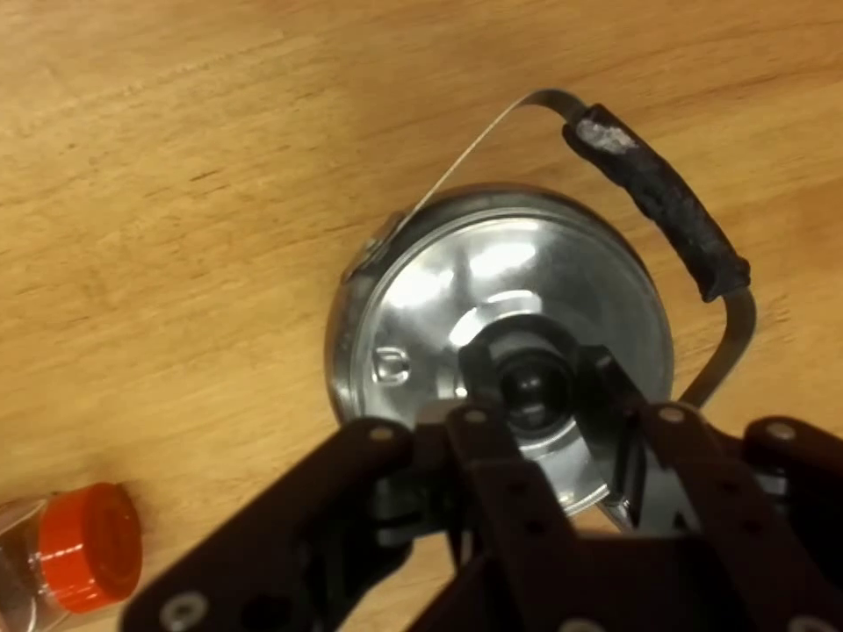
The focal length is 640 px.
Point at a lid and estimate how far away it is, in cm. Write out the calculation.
Location: (88, 523)
Endpoints: (40, 561), (141, 534)
Span in the image = sqrt((141 - 40)^2 + (561 - 534)^2) = 105 px
Actual span ≈ 4.1 cm
Depth = focal length * actual span / span in the image = 640 * 4.1 / 105 = 25.0 cm
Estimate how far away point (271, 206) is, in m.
0.250
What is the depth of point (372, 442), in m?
0.116
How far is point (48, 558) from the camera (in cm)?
22.5
